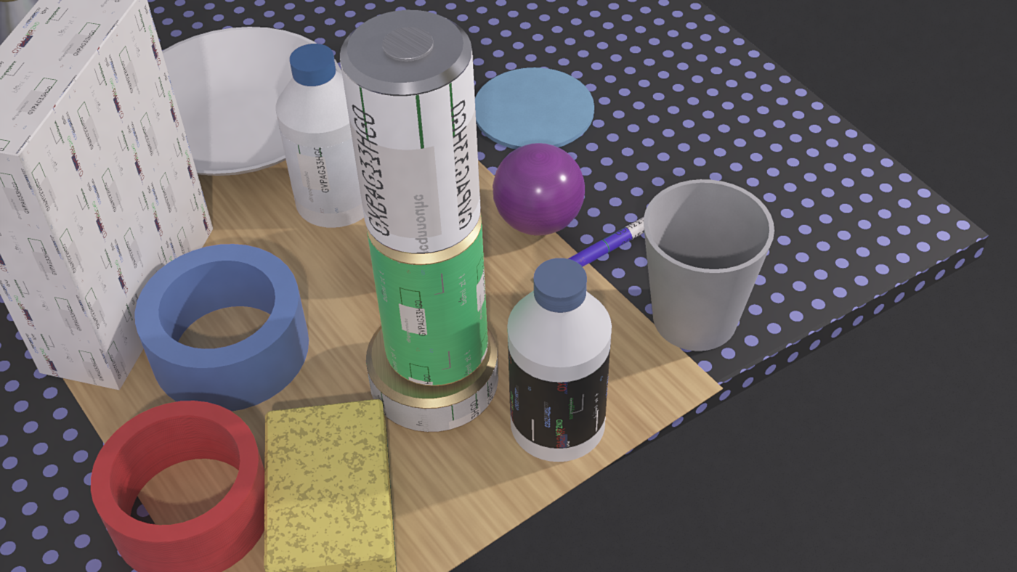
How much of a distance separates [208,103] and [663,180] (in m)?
0.375

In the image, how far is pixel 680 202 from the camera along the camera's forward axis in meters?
0.823

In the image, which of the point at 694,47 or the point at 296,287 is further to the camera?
the point at 694,47

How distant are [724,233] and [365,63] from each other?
1.054 ft

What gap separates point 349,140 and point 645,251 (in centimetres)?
22.7

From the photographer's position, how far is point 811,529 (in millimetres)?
1428

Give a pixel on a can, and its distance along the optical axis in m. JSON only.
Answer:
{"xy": [413, 133], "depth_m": 0.620}

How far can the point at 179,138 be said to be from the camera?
847 millimetres

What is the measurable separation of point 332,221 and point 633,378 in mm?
257

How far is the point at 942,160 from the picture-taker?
5.987 feet

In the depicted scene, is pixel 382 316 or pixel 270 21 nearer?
pixel 382 316

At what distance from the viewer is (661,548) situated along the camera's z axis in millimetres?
1416

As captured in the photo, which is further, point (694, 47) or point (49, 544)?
point (694, 47)

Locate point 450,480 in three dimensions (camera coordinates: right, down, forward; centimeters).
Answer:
(-3.6, 12.2, 77.8)

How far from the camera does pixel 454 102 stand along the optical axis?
61.8cm

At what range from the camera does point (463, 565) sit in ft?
4.616

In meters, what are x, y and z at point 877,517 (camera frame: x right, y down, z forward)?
(0.427, 0.268, 1.436)

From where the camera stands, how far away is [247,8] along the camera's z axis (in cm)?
110.6
